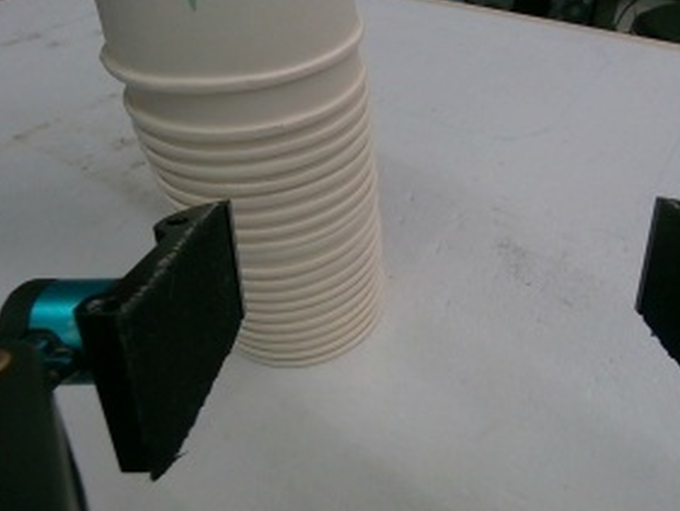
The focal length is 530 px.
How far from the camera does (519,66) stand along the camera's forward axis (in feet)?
1.243

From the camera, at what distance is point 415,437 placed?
174 mm

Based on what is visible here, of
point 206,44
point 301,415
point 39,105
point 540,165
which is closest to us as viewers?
point 206,44

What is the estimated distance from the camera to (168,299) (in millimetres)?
82

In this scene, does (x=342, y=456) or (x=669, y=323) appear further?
(x=342, y=456)

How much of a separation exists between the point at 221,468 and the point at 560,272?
0.156 meters

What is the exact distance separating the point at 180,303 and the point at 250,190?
2.82 inches

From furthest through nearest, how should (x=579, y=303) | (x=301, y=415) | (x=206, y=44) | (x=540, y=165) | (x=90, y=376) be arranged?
(x=540, y=165) > (x=579, y=303) > (x=301, y=415) > (x=206, y=44) > (x=90, y=376)

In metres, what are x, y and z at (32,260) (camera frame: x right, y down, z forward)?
(-0.144, 0.002, 0.264)

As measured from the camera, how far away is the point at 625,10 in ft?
5.799

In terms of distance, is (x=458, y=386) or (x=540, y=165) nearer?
(x=458, y=386)

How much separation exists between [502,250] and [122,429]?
0.194 m

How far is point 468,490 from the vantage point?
0.159 m

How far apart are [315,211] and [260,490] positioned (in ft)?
0.293

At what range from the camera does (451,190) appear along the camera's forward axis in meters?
0.274

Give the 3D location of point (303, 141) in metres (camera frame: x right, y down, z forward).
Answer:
(-0.009, -0.031, 0.146)

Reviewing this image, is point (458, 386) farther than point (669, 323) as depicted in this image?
Yes

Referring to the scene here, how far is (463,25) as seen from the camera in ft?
1.481

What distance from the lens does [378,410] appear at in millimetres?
184

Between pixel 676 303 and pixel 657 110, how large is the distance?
28.5 centimetres

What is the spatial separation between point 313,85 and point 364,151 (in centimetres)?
3.1

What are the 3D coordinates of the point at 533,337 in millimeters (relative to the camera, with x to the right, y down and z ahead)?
(76, 32, 198)

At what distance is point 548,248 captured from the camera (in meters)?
0.234
